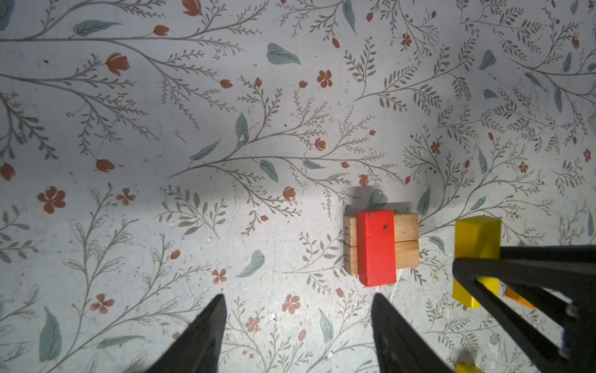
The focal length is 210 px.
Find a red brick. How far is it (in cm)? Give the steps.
Location: (373, 222)
Endpoints: (357, 249), (394, 247)
Apparent size = √((394 − 357)² + (249 − 247)²) = 37 px
True size ≈ 3.2 cm
Depth = focal length × true size ÷ apparent size = 210 × 3.2 ÷ 37 = 18.2 cm
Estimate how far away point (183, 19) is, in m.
0.17
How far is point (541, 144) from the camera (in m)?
0.28
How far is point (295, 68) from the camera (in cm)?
19.7
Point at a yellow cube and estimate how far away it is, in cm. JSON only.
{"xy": [479, 229], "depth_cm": 15.0}
